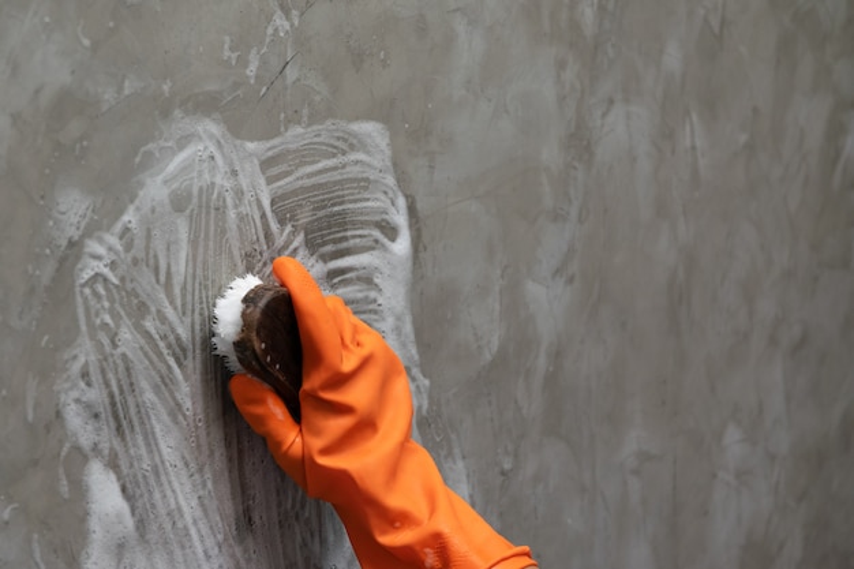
Question: The spot at pixel column 404, row 470 from the scrub brush at column 261, row 336, distance?
A: 0.33 m B: 0.05 m C: 0.17 m D: 0.09 m
Answer: C

Question: Estimate how far from the lens the scrub brush at column 261, row 336 is.
A: 0.85 m B: 1.89 m C: 1.27 m
Answer: C

Question: Depth to the spot at pixel column 284, row 93, please.
A: 0.79 m B: 0.46 m C: 1.36 m D: 0.27 m
Answer: C

